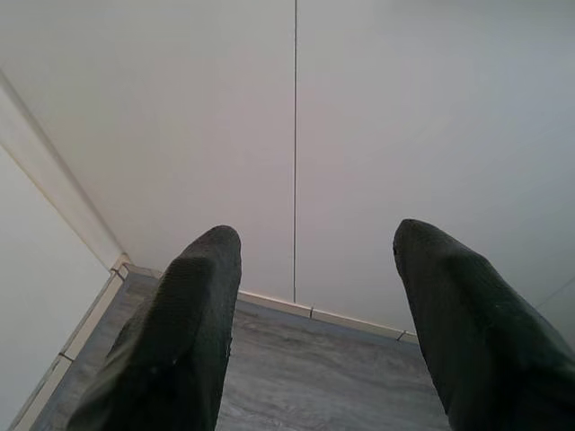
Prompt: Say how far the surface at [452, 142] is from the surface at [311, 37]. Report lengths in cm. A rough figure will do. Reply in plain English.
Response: The real-world distance between the surface at [452, 142] and the surface at [311, 37] is approximately 18 cm.

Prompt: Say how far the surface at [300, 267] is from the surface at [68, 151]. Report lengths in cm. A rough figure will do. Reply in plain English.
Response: The real-world distance between the surface at [300, 267] and the surface at [68, 151] is approximately 44 cm.

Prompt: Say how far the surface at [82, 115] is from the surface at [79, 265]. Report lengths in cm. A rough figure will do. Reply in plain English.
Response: The real-world distance between the surface at [82, 115] and the surface at [79, 265] is approximately 38 cm.

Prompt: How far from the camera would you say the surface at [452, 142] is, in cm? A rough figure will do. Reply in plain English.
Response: The surface at [452, 142] sits 38 cm from the camera.

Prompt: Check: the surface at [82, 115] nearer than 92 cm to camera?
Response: Yep

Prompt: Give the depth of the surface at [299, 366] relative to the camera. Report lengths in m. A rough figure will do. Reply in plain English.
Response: Looking through the camera, the surface at [299, 366] is about 0.79 m away.

